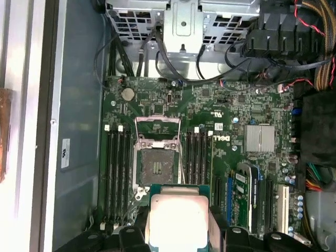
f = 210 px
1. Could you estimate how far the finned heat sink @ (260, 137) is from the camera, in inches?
12.6 in
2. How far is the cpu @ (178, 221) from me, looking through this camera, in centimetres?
14.7 cm
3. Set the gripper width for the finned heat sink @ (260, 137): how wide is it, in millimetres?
45 mm
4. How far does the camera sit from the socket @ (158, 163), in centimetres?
32.5 cm
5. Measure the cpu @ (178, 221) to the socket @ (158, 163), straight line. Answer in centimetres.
17.9 cm
